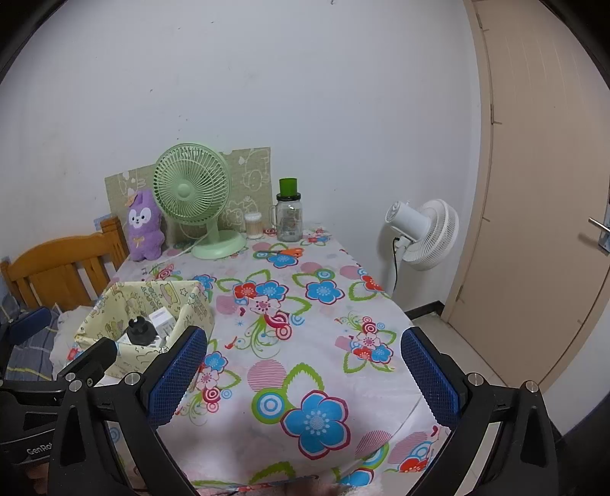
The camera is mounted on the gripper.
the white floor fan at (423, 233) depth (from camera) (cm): 77
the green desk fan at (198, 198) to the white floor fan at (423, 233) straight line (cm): 74
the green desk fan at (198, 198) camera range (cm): 51
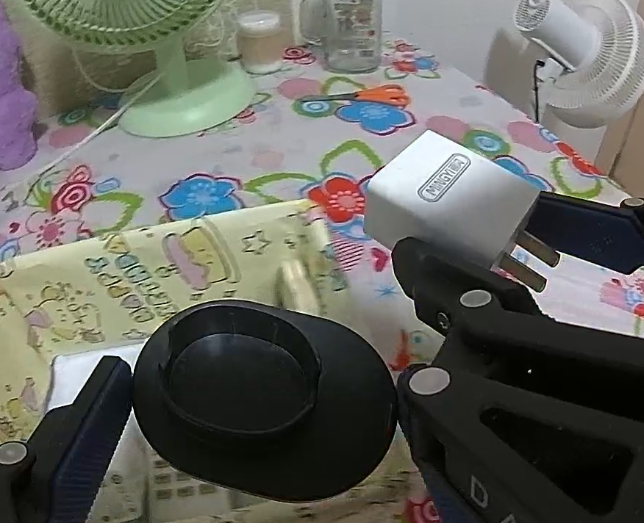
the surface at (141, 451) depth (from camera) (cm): 21
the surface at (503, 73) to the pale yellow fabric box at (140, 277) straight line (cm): 92
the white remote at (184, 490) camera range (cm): 20
